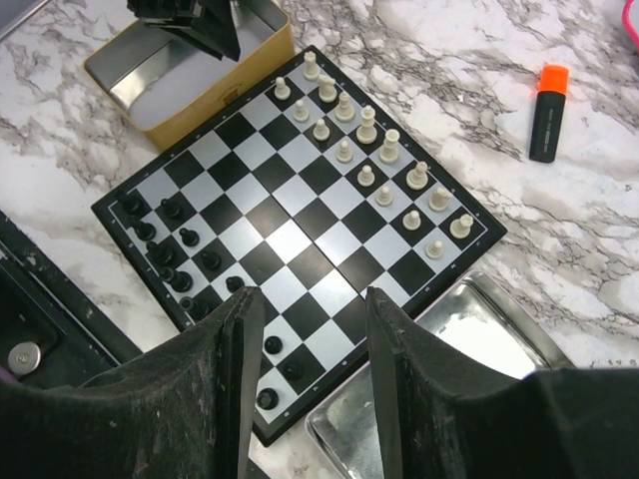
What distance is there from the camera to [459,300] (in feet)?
1.264

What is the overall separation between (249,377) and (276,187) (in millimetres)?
306

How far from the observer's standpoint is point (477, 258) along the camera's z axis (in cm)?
38.5

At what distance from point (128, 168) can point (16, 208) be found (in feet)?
0.395

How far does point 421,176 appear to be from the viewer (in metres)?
0.397

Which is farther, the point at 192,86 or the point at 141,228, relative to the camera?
the point at 192,86

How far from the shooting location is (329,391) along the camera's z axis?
361mm

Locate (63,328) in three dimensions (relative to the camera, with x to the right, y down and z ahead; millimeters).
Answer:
(-240, 84, 408)

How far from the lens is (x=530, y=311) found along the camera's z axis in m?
0.384

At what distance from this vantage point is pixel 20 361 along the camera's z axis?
393mm

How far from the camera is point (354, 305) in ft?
1.242

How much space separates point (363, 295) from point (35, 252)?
0.328 m

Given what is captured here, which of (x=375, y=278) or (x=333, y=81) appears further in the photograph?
(x=333, y=81)

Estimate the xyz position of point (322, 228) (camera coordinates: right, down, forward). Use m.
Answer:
(0.003, -0.011, 0.401)

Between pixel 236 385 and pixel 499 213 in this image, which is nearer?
pixel 236 385

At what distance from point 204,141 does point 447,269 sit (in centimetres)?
26.6

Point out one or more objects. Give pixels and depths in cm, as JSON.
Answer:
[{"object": "desk", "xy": [601, 200], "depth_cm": 40.9}, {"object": "board", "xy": [287, 239], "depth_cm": 40.0}]

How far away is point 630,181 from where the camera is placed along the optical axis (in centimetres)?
41.3
